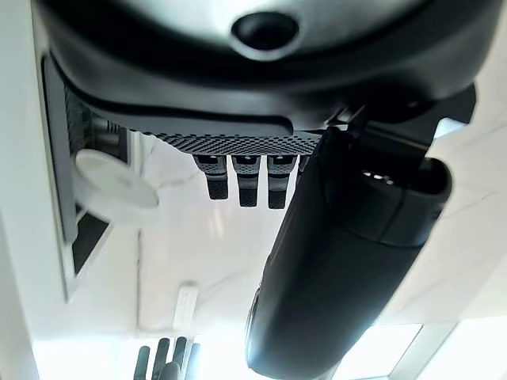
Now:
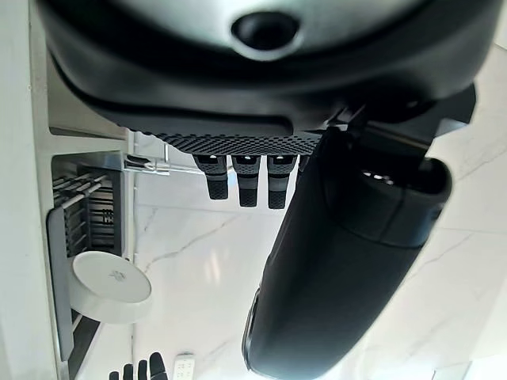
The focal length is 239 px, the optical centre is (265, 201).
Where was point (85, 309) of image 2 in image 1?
[90, 206]
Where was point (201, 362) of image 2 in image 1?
[203, 293]
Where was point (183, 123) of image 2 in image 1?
on the gripper
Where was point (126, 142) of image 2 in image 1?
hidden
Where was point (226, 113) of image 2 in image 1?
on the gripper
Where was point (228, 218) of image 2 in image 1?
hidden
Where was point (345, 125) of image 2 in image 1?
on the gripper
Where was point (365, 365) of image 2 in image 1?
hidden
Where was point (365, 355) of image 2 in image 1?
hidden
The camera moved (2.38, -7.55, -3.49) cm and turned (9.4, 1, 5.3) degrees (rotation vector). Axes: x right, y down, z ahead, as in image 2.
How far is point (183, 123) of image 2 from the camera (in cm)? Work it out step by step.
In image 1: it moves with the camera, so can't triangulate
Estimated depth: about 6.9 cm
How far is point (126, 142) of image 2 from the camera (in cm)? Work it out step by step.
In image 1: hidden, so can't triangulate
Estimated depth: about 57.2 cm
